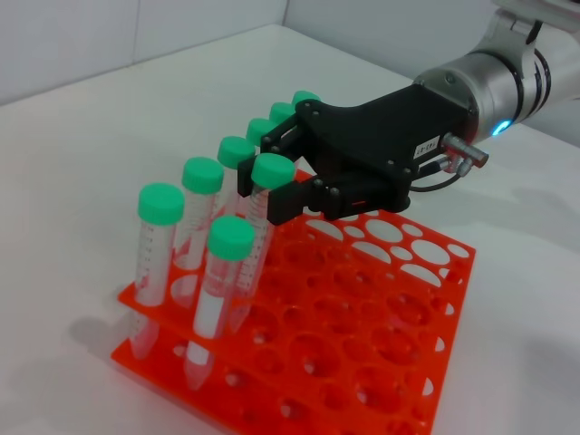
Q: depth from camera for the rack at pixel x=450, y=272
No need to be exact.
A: 392 mm
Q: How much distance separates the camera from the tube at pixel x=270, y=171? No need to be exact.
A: 275 mm
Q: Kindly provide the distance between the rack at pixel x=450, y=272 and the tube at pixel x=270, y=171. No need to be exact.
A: 182 mm
